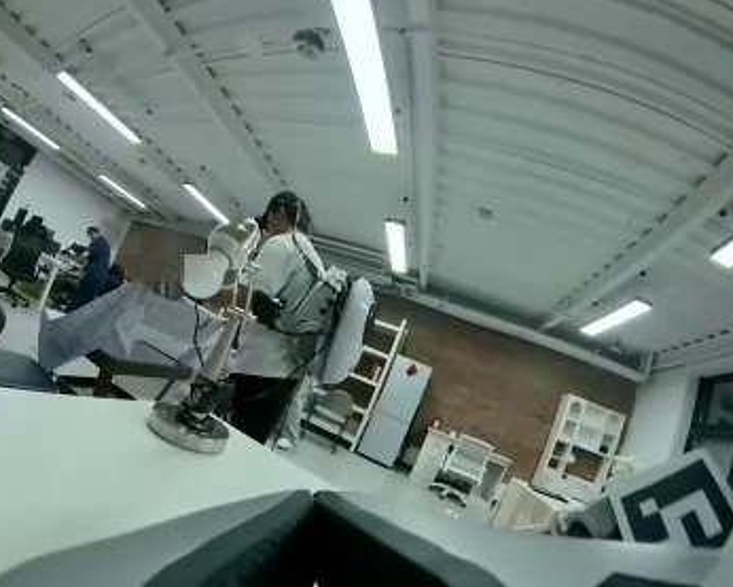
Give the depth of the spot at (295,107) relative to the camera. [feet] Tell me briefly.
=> 8.4 ft or so.
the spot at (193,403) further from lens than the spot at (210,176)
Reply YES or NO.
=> NO.
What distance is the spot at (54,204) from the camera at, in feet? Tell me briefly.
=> That's 10.7 ft.
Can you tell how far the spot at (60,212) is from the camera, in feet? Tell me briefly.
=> 11.0 ft.
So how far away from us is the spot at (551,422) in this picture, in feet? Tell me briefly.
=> Around 13.7 ft.
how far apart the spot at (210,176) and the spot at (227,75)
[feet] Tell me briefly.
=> Roughly 6.9 ft.
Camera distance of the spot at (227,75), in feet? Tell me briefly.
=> Depth: 7.7 ft.
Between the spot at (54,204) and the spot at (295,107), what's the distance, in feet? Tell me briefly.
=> Somewhere around 12.8 ft.
